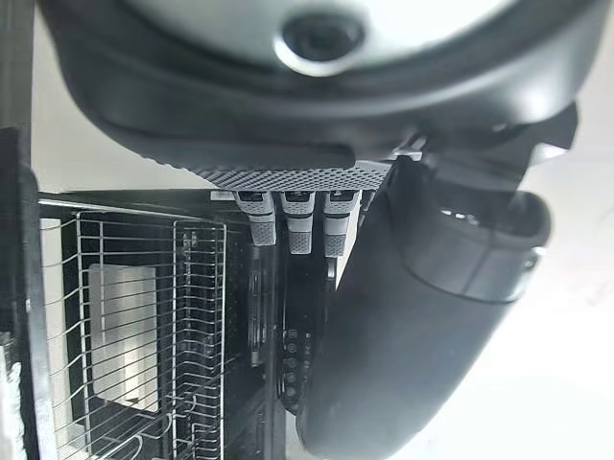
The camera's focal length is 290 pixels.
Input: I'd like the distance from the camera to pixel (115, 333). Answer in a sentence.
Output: The depth of pixel (115, 333) is 0.564 m.
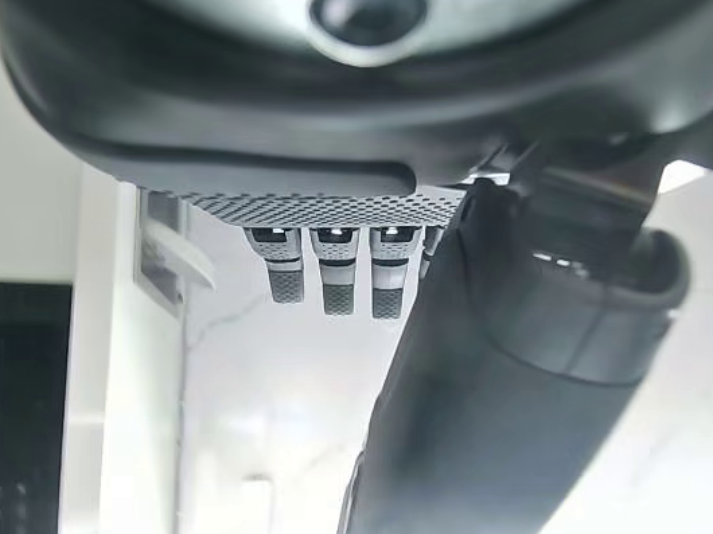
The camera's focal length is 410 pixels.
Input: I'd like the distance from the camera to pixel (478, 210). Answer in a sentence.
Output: The depth of pixel (478, 210) is 0.061 m.
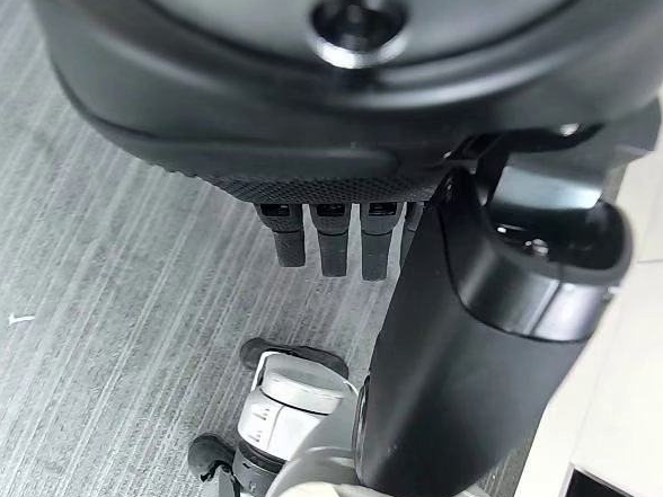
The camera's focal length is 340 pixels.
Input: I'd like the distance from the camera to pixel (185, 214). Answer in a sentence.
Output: The depth of pixel (185, 214) is 0.540 m.
